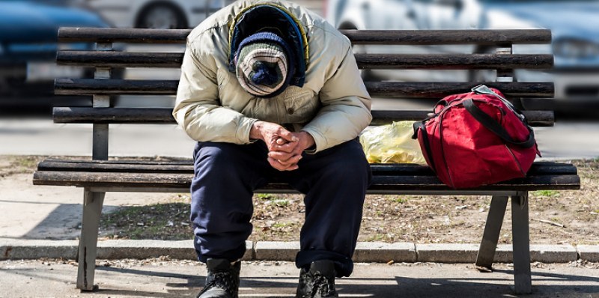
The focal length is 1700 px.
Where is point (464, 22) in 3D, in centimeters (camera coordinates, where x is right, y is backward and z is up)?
(178, -1829, 136)

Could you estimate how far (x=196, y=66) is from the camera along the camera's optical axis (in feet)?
23.0

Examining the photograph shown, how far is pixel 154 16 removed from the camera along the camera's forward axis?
24.6m

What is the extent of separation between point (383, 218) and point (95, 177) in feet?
9.87

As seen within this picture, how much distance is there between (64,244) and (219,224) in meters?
2.29

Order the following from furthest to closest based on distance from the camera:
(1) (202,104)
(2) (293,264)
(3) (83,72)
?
1. (3) (83,72)
2. (2) (293,264)
3. (1) (202,104)

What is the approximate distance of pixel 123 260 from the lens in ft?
28.6

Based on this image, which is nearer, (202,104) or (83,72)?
(202,104)

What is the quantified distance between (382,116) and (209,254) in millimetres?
1781

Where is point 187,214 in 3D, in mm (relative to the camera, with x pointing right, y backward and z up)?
(-664, -10070, -388)

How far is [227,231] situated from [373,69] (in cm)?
198

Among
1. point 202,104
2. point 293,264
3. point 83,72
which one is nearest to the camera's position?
point 202,104

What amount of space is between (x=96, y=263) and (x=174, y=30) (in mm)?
1276

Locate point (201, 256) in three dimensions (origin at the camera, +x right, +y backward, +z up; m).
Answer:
(-0.40, -6.91, -0.44)

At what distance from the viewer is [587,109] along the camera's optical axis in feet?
63.9

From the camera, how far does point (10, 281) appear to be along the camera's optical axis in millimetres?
8063

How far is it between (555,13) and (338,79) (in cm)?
1101

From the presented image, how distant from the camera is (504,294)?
773cm

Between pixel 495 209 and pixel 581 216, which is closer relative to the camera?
pixel 495 209

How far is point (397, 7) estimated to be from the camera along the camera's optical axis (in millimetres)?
20871

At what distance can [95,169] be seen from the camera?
294 inches

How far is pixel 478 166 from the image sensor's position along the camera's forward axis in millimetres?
7028
